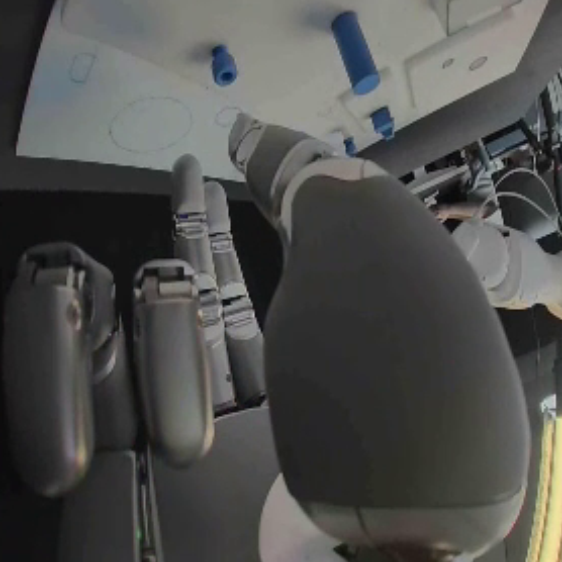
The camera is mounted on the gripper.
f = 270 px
depth order pixel (459, 96) vs pixel (385, 47) - farther	Pixel (459, 96).
front-most of pixel (140, 13), pixel (284, 96)	Pixel (140, 13).
pixel (146, 71) distance from lens	13.5 centimetres.
